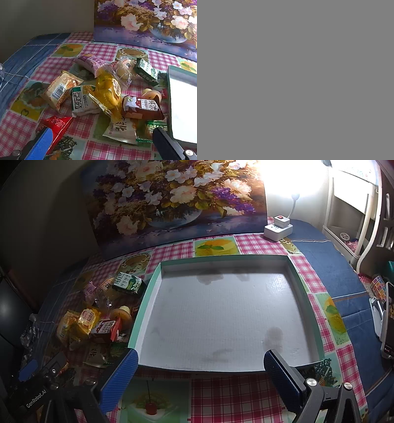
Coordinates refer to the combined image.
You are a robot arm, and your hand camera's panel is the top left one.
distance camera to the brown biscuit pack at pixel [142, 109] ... 7.5 inches
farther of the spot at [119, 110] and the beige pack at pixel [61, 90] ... The beige pack at pixel [61, 90]
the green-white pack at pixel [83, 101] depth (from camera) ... 9.2 inches
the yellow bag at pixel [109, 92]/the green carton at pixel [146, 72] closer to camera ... The yellow bag
